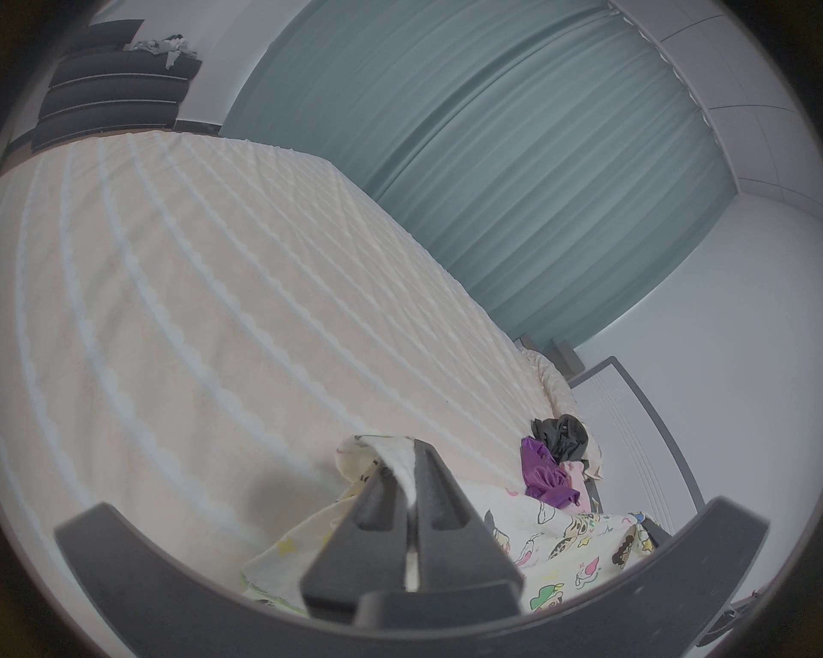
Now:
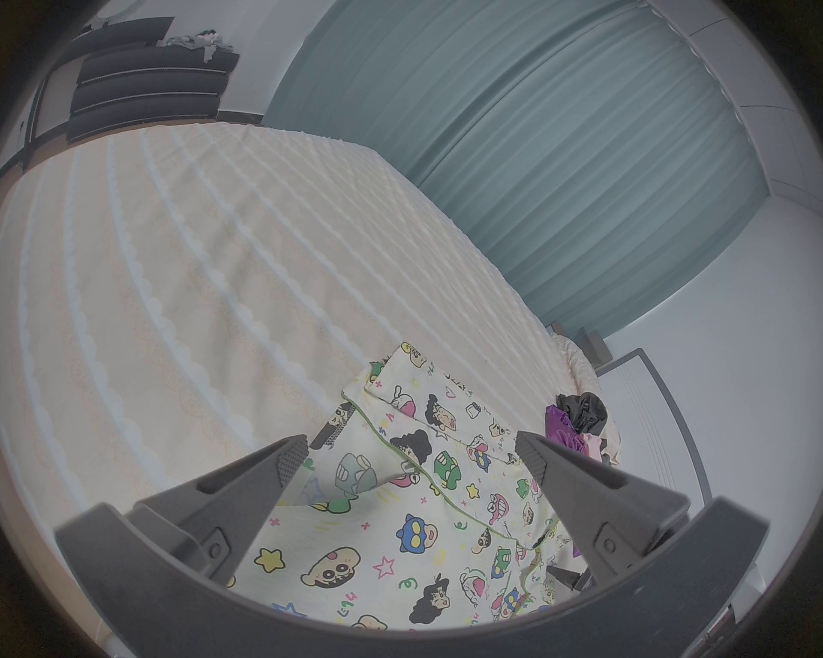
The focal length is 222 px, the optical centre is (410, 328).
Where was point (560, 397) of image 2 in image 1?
[535, 423]
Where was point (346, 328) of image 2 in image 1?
[242, 391]
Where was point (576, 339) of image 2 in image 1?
[546, 352]
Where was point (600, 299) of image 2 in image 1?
[568, 310]
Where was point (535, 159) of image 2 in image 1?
[498, 169]
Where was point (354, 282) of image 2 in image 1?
[263, 320]
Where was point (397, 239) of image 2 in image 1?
[337, 258]
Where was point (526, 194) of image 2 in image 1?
[489, 206]
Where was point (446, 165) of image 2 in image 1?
[406, 178]
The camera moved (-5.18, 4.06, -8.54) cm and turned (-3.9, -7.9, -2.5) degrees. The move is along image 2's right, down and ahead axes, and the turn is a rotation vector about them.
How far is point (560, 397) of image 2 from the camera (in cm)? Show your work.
Match in image 1: (535, 423)
Lens distortion: too large to triangulate
Estimated depth: about 67.4 cm
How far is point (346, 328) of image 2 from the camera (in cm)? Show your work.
Match in image 1: (242, 391)
Lens distortion: too large to triangulate
Estimated depth: about 28.4 cm
